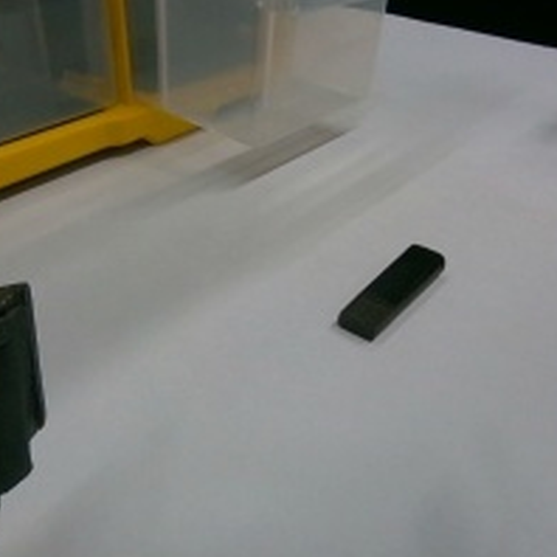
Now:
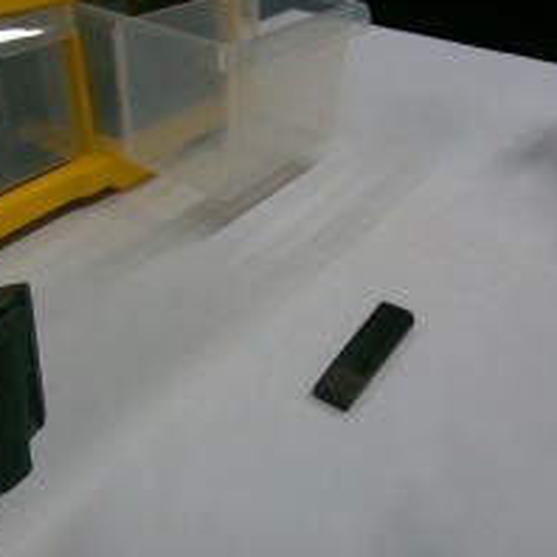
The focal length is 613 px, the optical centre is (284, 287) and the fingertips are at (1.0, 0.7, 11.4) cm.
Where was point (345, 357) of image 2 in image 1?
[372, 290]
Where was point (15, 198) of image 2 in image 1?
[51, 136]
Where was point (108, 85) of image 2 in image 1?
[148, 39]
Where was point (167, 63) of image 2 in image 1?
[209, 15]
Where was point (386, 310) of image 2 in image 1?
[417, 253]
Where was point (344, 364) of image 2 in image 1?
[371, 296]
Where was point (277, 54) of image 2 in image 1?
out of view
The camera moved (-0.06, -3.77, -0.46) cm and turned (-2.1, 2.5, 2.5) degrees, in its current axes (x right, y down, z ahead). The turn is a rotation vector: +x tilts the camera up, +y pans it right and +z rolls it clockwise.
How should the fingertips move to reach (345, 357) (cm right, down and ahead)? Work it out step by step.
In image 1: (372, 290)
Lens distortion: small
With the camera's turn undone = (372, 290) rotated by (2.1, -2.5, -2.5) degrees = (344, 264)
Parallax in y = 264 − 357 = -93 px
Pixels from centre = 264 − 287 = -23 px
Depth = (focal length × move down − pixels from centre × move ahead) ÷ parallax = (613 × (-3.77) − (-23) × (-0.46)) ÷ (-93) = (-2311.01 − 10.58) ÷ (-93) = -2321.59 ÷ (-93) = 25.0 cm
Right of the camera = (x − centre x) × depth ÷ focal length = (345 − 284) × 25.0 ÷ 613 = 2.5 cm
Down from the camera = (y − centre y) × depth ÷ focal length = (357 − 287) × 25.0 ÷ 613 = 2.9 cm
Offset = (right, down, depth) − fingertips = (2.5, 2.9, 25.0) − (1.0, 0.7, 11.4) = (1.5, 2.2, 13.6) cm
Between the fingers? no
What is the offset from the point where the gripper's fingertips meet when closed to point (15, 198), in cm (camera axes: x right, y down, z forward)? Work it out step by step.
In image 1: (51, 136)
Lens distortion: small
With the camera's turn undone = (51, 136) rotated by (2.1, -2.5, -2.5) degrees = (10, 120)
Parallax in y = 120 − 198 = -78 px
Pixels from centre = 120 − 287 = -167 px
Depth = (focal length × move down − pixels from centre × move ahead) ÷ parallax = (613 × (-3.77) − (-167) × (-0.46)) ÷ (-78) = (-2311.01 − 76.82) ÷ (-78) = -2387.83 ÷ (-78) = 30.6 cm
Right of the camera = (x − centre x) × depth ÷ focal length = (15 − 284) × 30.6 ÷ 613 = -13.4 cm
Down from the camera = (y − centre y) × depth ÷ focal length = (198 − 287) × 30.6 ÷ 613 = -4.4 cm
Offset = (right, down, depth) − fingertips = (-13.4, -4.4, 30.6) − (1.0, 0.7, 11.4) = (-14.4, -5.1, 19.2) cm
Between the fingers? no
